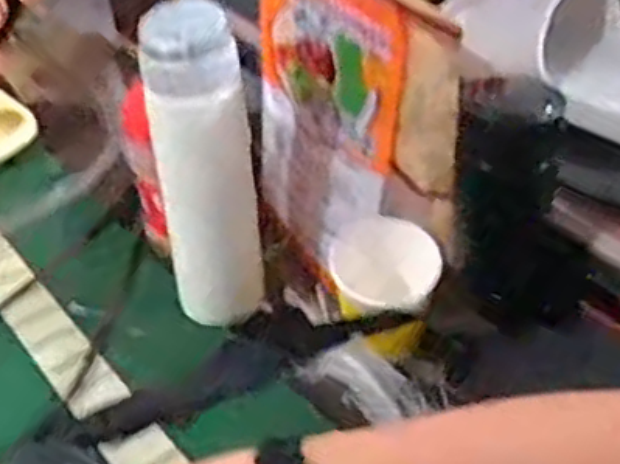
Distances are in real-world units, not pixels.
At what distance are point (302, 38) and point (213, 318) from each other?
21.6 centimetres

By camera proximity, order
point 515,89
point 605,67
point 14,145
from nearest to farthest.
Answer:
point 515,89
point 605,67
point 14,145

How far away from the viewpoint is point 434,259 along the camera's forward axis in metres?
0.610

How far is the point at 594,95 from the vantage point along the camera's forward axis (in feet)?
2.200

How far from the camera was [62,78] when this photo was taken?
104.4 centimetres

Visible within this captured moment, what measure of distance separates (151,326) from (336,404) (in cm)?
16.3

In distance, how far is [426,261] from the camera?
612 mm

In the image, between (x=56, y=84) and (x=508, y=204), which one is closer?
(x=508, y=204)

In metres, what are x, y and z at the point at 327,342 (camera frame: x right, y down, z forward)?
(0.012, 0.075, 0.640)

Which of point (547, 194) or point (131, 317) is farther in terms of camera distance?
point (131, 317)

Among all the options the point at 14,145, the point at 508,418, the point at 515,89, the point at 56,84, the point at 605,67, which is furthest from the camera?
the point at 56,84

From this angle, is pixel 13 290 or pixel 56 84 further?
pixel 56 84

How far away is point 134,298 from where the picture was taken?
0.707m

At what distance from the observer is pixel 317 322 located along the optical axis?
650 mm

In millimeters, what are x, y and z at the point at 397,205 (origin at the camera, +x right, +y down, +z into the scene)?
(59, -18, 624)

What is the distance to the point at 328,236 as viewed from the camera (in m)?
0.685

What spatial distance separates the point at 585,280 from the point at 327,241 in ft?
0.626

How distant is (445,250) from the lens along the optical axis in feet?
1.989

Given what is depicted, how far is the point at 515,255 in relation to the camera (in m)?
0.597

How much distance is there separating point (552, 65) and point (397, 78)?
159 mm

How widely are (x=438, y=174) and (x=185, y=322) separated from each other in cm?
23.3

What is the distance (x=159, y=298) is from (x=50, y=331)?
84mm

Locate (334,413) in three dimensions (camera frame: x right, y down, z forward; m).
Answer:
(0.017, 0.120, 0.621)
